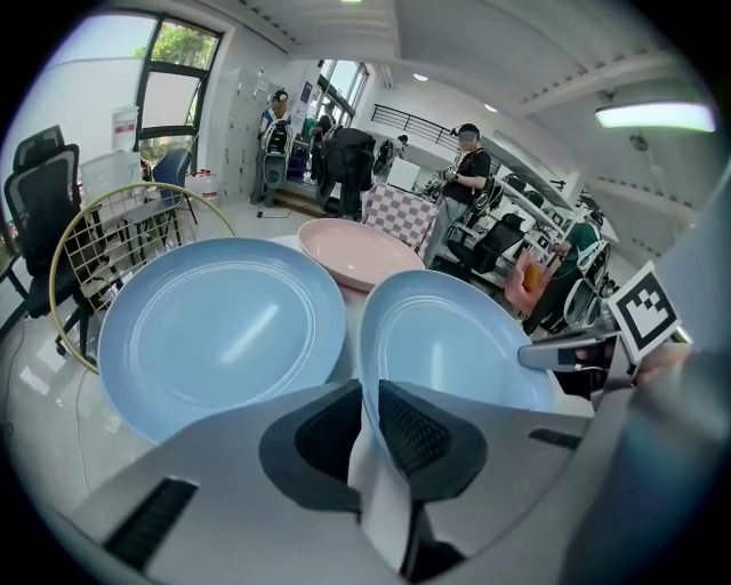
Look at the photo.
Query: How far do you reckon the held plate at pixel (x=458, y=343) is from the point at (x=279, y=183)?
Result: Close to 255.2 cm.
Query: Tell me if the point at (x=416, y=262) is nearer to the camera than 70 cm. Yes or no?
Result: Yes.
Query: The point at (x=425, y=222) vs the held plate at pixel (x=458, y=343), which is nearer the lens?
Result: That would be the held plate at pixel (x=458, y=343).
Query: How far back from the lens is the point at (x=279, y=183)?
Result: The camera is 182.7 cm from the point at (x=279, y=183).
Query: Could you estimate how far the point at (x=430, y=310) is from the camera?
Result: 19.2 cm from the camera.
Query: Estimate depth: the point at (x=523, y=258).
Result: Its depth is about 185.3 cm.
